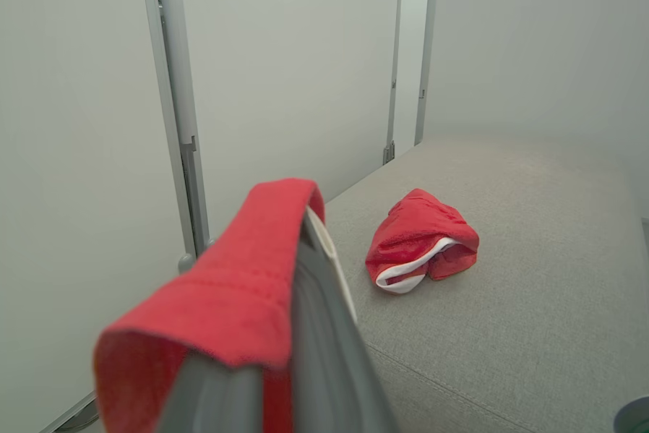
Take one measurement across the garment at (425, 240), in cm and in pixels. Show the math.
True size ≈ 15.4 cm
Opposite edges: (375, 285), (458, 213)
Size in pixels = √((458 - 375)² + (285 - 213)²) = 110 px
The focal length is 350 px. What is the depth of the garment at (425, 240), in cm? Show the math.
Depth = focal length × true size / size in pixels = 350 × 15.4 / 110 = 49.0 cm
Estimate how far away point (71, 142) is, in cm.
55.4
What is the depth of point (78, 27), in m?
0.531
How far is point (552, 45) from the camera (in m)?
1.134
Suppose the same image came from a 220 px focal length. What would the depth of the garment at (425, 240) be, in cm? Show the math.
Depth = focal length × true size / size in pixels = 220 × 15.4 / 110 = 30.8 cm
